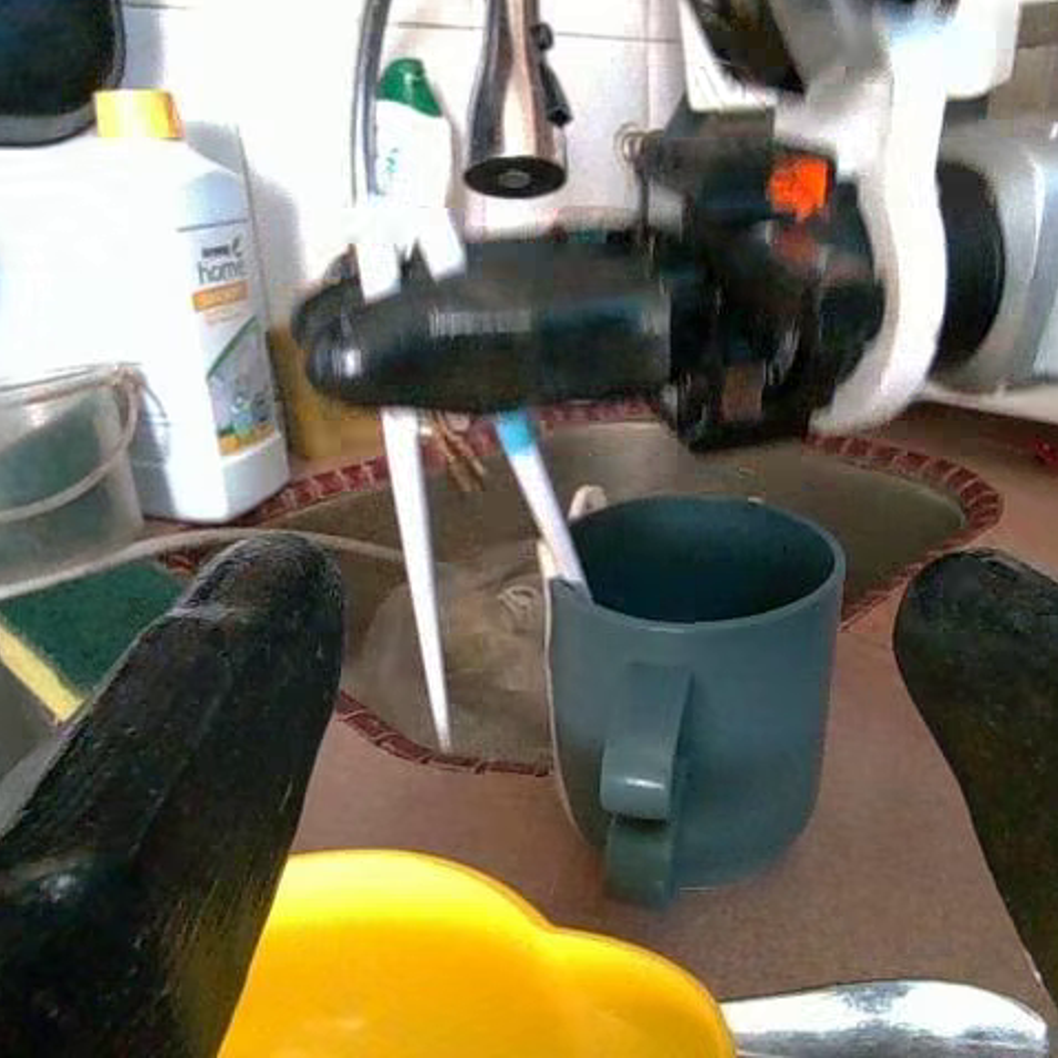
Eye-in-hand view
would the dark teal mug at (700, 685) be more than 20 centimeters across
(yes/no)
No.

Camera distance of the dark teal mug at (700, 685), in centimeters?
21 centimeters.

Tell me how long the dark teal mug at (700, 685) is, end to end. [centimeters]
11 centimeters.

